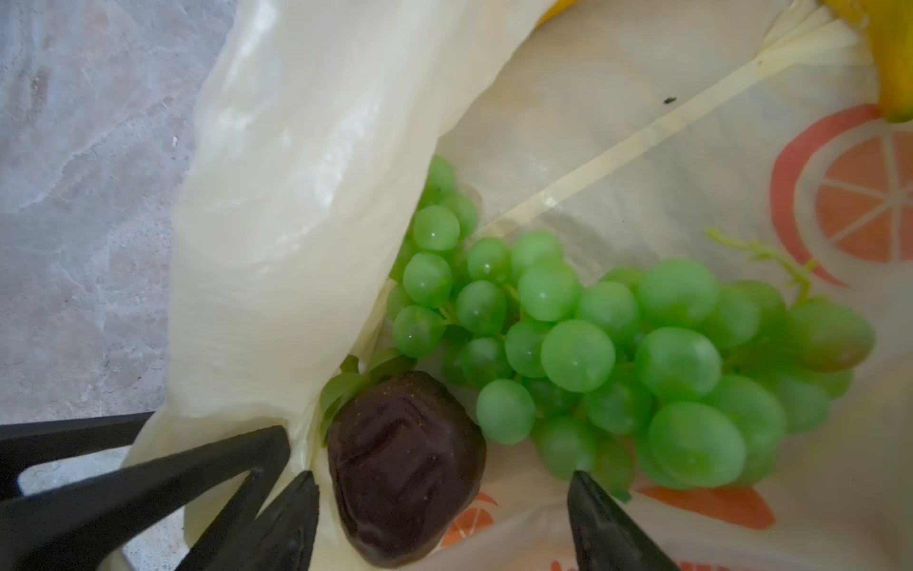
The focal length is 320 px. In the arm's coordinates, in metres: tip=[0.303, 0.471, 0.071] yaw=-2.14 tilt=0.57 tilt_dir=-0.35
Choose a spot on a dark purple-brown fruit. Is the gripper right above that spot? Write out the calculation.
Dark purple-brown fruit: at (404, 470)
Spot straight below the gripper: (444, 484)
Error right in the image ~ -0.012 m
Error up in the image ~ 0.003 m
Image right, in the arm's axes = (cos(yaw), sin(yaw)) = (cos(-2.14), sin(-2.14)) = (-0.539, -0.842)
Image up, in the arm's axes = (-sin(yaw), cos(yaw)) = (0.842, -0.539)
Move = error right * image right + error up * image up = -0.012 * (-0.539, -0.842) + 0.003 * (0.842, -0.539) = (0.009, 0.008) m
Goal = tip + move = (0.303, 0.471) + (0.009, 0.008) = (0.312, 0.479) m
Length of the move = sqrt(0.009**2 + 0.008**2) = 0.012 m
Lined up (within 0.02 m)? 0.012 < 0.02, so yes
